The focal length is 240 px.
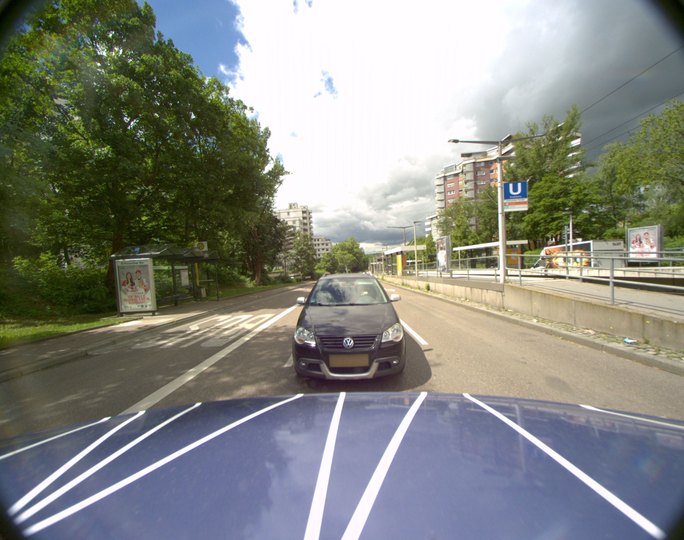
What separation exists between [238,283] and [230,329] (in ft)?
66.9

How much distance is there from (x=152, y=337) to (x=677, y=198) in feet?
163

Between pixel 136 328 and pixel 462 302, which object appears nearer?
pixel 136 328

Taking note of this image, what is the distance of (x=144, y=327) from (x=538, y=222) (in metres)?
49.9

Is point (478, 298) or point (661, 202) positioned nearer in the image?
point (478, 298)

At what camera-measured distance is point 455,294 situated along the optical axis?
10991 millimetres

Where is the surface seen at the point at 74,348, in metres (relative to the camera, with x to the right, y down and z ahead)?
(-6.29, 1.77, 5.62)

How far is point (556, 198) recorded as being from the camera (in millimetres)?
38766

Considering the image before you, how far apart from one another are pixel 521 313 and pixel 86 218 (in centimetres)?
1617

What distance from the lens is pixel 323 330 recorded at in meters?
3.31

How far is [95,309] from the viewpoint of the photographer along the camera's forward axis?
426 inches

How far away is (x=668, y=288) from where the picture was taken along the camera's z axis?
35.6 ft

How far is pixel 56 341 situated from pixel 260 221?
22.2 m

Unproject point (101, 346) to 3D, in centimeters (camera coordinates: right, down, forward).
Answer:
(-574, 175, 571)

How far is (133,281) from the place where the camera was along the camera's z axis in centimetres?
904

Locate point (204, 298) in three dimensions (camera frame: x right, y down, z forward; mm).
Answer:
(-8186, 1505, 14113)

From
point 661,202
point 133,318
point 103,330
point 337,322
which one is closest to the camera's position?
point 337,322

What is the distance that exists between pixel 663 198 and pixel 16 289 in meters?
57.6

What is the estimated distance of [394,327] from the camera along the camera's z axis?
11.1ft

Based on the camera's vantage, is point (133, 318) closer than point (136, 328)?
No

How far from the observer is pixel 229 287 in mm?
24284

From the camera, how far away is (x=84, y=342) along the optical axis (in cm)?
615

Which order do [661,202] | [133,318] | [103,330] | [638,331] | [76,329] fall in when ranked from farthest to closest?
[661,202] > [133,318] > [76,329] > [103,330] > [638,331]
